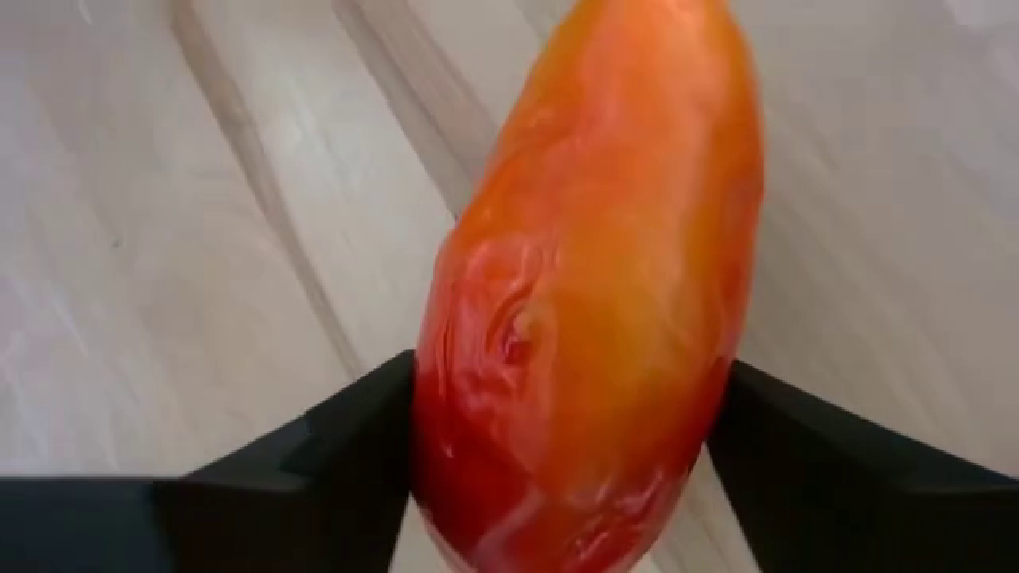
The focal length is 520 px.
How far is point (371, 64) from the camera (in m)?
0.156
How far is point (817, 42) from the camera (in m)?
0.142
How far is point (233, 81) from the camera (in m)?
0.160
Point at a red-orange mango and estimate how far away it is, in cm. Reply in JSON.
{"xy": [589, 272], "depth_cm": 7.8}
